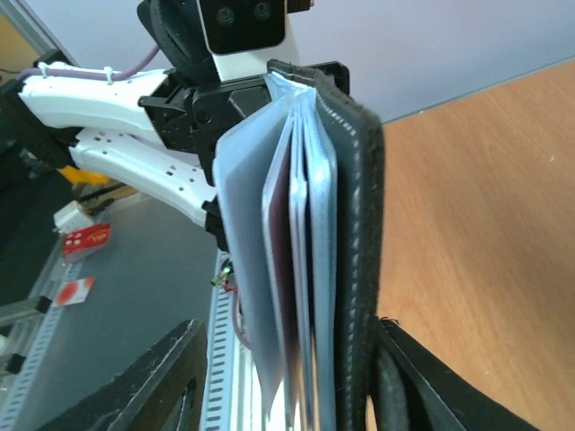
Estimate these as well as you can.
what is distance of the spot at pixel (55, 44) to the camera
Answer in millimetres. approximately 603 millimetres
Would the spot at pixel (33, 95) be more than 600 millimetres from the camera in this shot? no
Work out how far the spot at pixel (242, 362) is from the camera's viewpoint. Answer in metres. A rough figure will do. approximately 0.46 metres
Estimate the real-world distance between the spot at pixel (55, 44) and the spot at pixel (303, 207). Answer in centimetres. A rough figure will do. approximately 73 centimetres
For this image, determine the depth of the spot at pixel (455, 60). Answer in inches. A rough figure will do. approximately 26 inches
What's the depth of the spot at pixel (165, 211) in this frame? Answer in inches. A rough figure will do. approximately 29 inches
